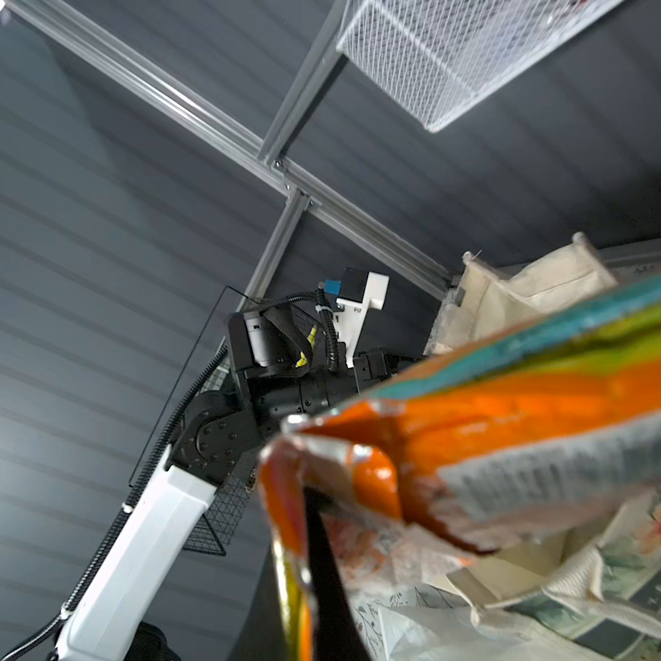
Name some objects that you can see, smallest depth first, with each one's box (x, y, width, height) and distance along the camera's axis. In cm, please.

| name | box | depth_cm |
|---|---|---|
| white wire basket | [337, 0, 285, 132] | 26.7 |
| beige fabric bag | [425, 232, 192, 123] | 37.0 |

